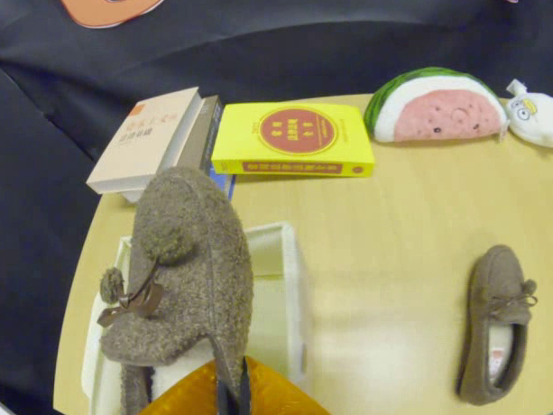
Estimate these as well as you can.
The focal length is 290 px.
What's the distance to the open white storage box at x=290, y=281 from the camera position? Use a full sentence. The range from the camera to the open white storage box at x=290, y=281 is 22.7 cm.
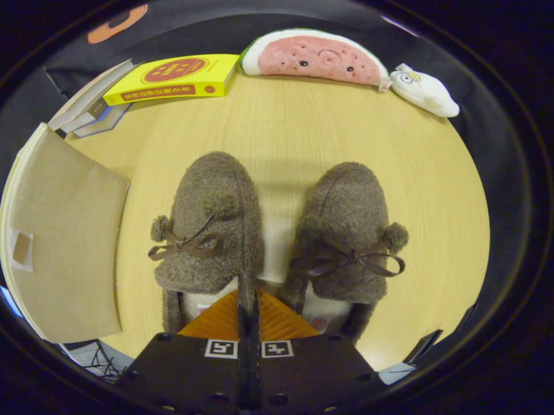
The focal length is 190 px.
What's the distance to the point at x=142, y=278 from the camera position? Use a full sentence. The range from the camera to the point at x=142, y=278 is 15.6 cm.
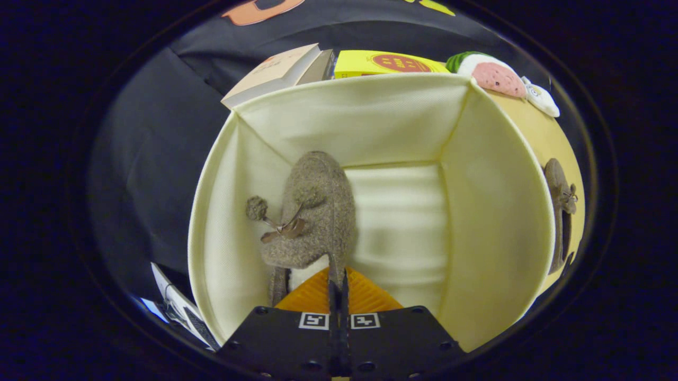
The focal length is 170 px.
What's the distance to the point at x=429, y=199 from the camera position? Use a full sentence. The range from the camera to the point at x=429, y=199 is 19.2 cm.
